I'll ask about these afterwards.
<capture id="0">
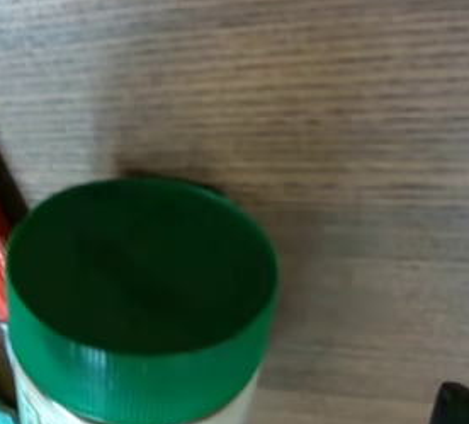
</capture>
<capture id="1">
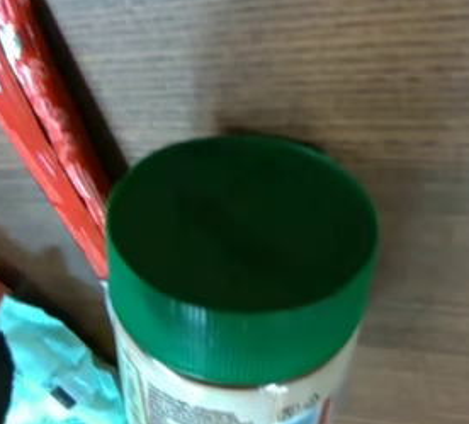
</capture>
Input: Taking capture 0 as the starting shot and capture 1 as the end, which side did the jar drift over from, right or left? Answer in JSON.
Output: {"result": "left"}
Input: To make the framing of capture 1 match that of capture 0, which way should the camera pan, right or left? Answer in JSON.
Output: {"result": "right"}
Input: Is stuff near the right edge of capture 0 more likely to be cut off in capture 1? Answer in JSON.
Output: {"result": "yes"}
